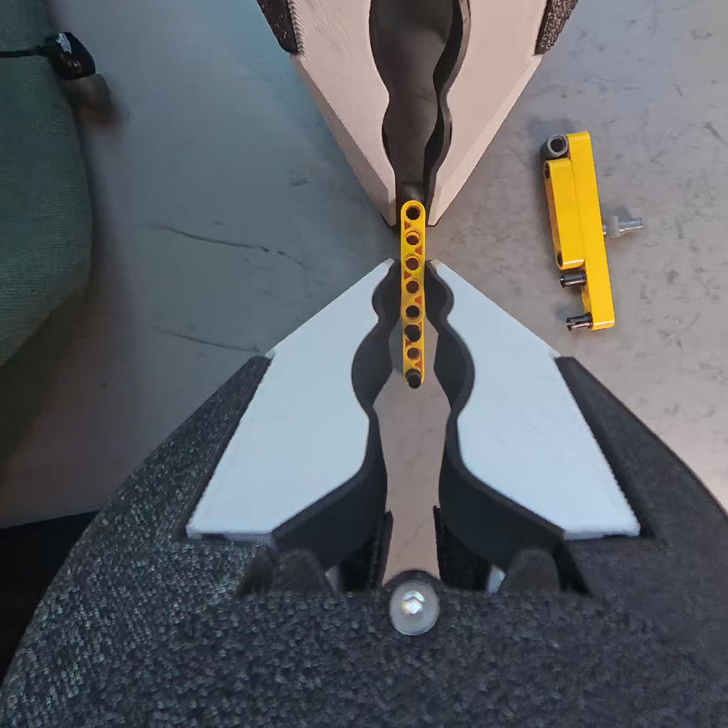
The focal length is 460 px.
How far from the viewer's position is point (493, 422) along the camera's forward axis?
0.08m

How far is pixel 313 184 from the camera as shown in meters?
0.16

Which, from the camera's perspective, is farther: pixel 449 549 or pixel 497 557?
pixel 449 549

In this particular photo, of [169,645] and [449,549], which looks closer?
[169,645]

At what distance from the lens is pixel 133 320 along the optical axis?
0.18 meters

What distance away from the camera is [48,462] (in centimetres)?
18.9

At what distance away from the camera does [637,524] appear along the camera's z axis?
0.06 meters

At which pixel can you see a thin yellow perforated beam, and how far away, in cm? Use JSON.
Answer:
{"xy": [412, 291], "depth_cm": 14.7}

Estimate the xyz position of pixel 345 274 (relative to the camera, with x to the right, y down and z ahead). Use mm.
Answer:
(-6, -34, 168)

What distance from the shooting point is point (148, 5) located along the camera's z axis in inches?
6.10

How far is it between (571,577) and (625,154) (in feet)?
0.51

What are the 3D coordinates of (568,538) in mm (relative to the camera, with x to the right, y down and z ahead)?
(29, 24, 63)

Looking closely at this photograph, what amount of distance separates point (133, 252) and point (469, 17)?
137mm

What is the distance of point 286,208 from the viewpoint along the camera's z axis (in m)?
0.17

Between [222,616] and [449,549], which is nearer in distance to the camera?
[222,616]

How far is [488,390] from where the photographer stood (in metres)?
0.09

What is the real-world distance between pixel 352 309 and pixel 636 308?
118mm

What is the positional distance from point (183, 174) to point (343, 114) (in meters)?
0.07
